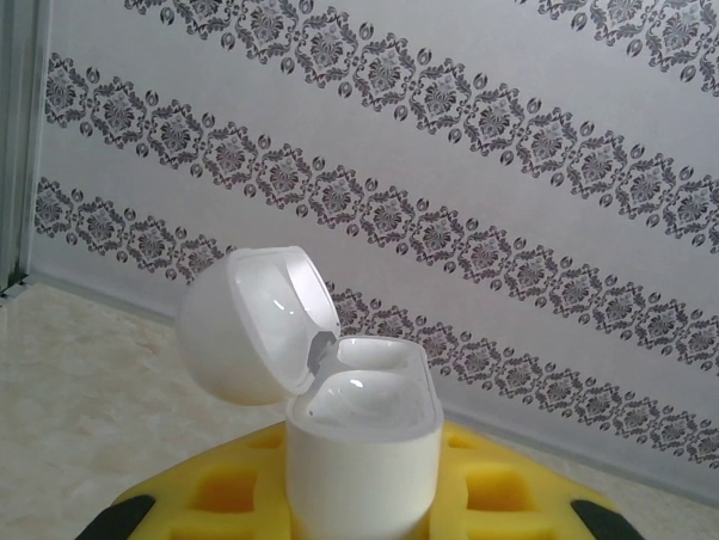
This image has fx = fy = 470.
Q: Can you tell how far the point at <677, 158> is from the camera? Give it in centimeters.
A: around 48.2 cm
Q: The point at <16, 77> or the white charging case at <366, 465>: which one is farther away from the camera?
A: the point at <16, 77>
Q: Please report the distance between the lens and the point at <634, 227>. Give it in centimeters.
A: around 51.4 cm
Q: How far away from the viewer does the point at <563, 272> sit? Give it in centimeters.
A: around 54.0 cm
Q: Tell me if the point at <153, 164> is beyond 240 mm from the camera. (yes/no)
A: yes
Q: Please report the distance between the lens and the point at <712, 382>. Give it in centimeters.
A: around 59.5 cm
